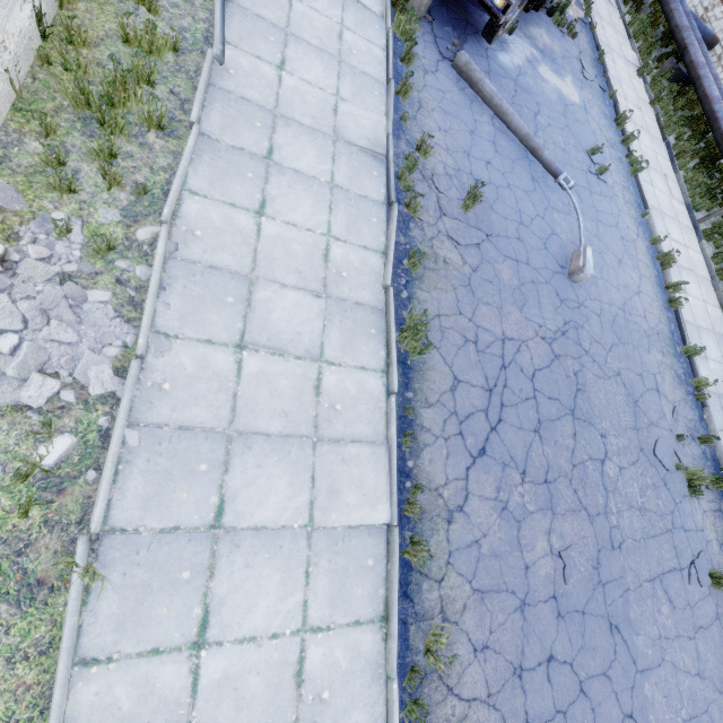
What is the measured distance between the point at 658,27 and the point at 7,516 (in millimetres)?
29316

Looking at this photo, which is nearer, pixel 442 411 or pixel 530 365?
pixel 442 411

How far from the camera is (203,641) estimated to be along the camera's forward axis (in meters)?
3.41

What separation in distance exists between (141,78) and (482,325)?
6130 millimetres

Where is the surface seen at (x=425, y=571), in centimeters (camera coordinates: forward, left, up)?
(457, -81, -265)

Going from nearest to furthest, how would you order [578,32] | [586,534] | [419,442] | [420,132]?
[419,442]
[586,534]
[420,132]
[578,32]

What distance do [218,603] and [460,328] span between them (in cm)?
495

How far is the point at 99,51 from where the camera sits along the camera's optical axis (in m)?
4.70

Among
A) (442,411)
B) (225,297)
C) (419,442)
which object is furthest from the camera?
(442,411)

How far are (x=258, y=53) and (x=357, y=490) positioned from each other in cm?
697

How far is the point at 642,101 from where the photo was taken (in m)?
14.0

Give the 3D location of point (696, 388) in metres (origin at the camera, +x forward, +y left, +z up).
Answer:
(8.97, -8.31, -0.66)

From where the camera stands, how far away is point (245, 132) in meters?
5.34

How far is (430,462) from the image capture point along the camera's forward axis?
507 cm

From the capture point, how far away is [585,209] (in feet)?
30.6

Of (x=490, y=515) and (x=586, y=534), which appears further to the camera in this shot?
(x=586, y=534)

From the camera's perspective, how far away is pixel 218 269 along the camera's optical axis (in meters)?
4.54

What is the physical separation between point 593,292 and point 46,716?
10.5m

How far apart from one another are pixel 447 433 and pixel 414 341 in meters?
1.45

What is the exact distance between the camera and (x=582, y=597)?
18.2ft

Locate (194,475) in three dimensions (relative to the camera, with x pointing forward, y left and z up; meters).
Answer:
(3.78, 1.74, -1.19)

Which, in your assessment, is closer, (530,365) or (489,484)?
(489,484)

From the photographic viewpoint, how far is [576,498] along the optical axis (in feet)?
20.1
